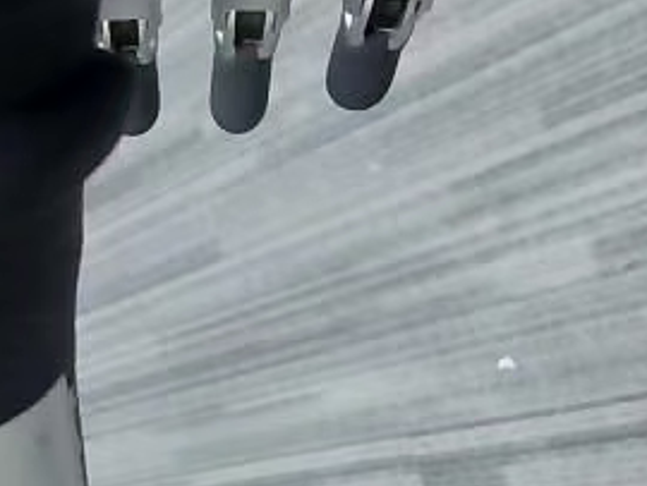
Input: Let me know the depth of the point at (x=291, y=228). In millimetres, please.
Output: 694 millimetres
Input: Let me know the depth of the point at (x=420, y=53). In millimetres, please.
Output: 645 millimetres
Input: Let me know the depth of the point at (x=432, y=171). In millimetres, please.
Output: 635 millimetres
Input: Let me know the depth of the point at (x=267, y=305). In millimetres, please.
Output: 702 millimetres
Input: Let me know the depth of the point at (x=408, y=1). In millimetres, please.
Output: 143 millimetres
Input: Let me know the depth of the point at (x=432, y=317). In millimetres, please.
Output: 629 millimetres
